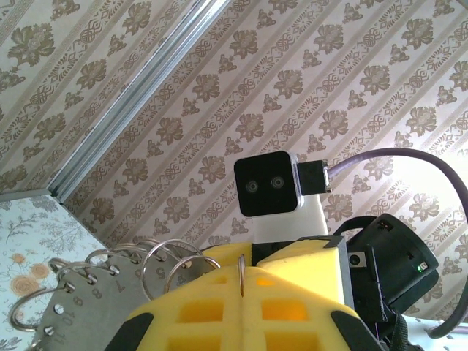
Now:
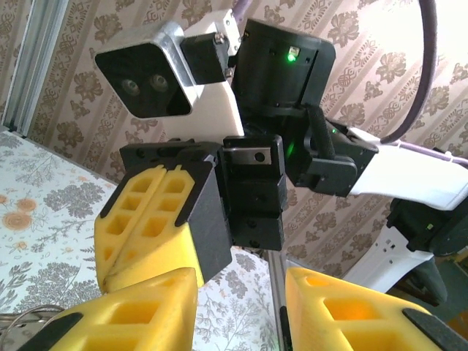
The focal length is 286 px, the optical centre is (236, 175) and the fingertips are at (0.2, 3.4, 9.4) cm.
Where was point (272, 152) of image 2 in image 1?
[367, 255]
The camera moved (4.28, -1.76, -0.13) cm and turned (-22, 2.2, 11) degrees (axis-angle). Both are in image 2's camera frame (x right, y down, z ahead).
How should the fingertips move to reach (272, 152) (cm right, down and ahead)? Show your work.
Match in image 1: (367, 255)
Lens distortion: small
Corrected for the turn = (367, 255) rotated by (22, -2.2, -11) degrees = (354, 119)
Shift in x = 354 - 272 = 82 px
Pixels from centre = 354 - 236 = 118 px
Depth = (focal length · move right - pixels from centre · move ahead) / shift = (286 · 4.28 - 118 · (-0.13)) / 82 = (1224.08 - (-15.34)) / 82 = 1239.42 / 82 = 15.1 cm
Right of the camera = (x - centre x) · depth / focal length = (272 - 236) · 15.1 / 286 = 1.9 cm
Down from the camera = (y - centre y) · depth / focal length = (152 - 175) · 15.1 / 286 = -1.2 cm
Offset = (right, down, depth) - fingertips = (1.9, -1.2, 15.1) - (0.2, 3.4, 9.4) = (1.7, -4.6, 5.7) cm
Would the fingertips close on that exact spot? no
